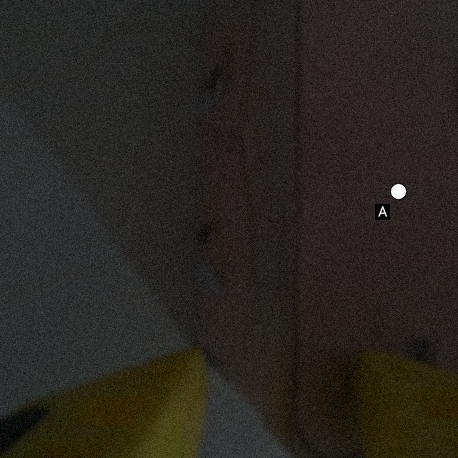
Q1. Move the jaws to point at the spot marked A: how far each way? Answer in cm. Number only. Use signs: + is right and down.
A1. 3.3, -3.6

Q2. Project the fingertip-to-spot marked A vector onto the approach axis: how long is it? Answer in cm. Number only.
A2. 3.1

